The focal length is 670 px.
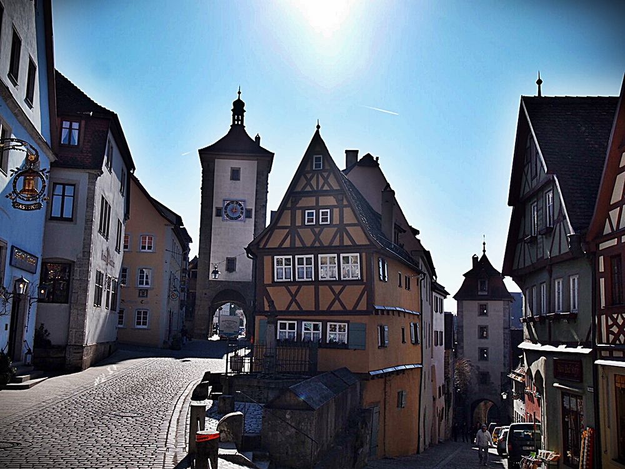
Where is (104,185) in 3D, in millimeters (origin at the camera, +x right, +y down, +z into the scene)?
(-8911, -2104, 28688)

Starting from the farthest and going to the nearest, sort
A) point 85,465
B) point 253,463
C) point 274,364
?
point 274,364 > point 253,463 > point 85,465

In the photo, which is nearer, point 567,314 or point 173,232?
point 567,314

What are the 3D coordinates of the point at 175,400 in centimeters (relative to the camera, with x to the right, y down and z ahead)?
(-385, 466, 1880)

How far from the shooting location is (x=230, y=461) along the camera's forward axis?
1312 cm

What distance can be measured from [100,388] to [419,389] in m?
19.0

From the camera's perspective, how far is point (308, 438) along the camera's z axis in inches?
596

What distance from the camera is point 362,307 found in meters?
25.8

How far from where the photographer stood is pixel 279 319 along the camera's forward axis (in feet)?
88.9

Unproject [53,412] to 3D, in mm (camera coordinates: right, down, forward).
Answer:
(-6027, 4136, 15562)

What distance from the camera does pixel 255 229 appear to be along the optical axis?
57.1m

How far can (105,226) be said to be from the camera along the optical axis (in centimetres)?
2986

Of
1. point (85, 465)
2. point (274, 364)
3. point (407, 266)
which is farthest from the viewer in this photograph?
point (407, 266)

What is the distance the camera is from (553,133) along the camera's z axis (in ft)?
67.4

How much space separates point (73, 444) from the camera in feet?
40.3

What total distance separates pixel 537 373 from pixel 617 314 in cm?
645

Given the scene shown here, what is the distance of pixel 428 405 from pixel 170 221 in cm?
2129

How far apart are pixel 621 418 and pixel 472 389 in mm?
46294

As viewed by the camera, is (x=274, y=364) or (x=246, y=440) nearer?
(x=246, y=440)

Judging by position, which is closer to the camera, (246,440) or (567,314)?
(246,440)

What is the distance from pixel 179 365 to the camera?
101 feet

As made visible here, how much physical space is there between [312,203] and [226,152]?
3140cm

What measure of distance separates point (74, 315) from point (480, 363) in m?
43.6
